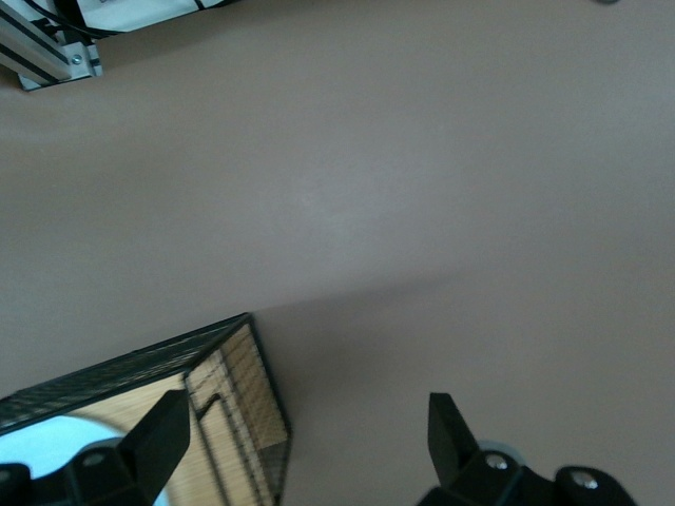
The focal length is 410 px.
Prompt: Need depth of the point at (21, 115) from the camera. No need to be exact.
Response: approximately 48 cm

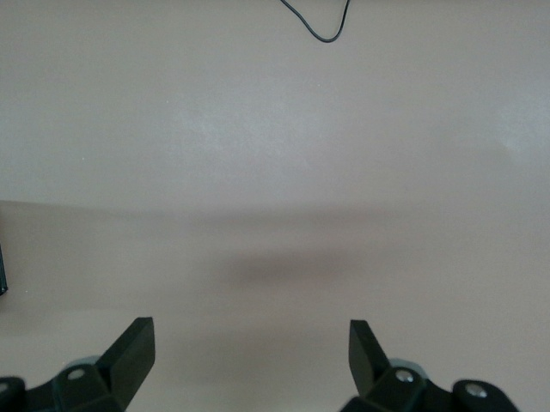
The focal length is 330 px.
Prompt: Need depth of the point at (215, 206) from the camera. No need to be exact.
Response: approximately 55 cm

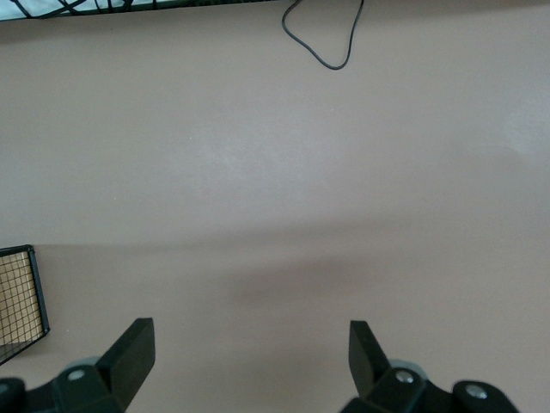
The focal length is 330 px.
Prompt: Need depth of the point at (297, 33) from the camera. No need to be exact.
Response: approximately 55 cm

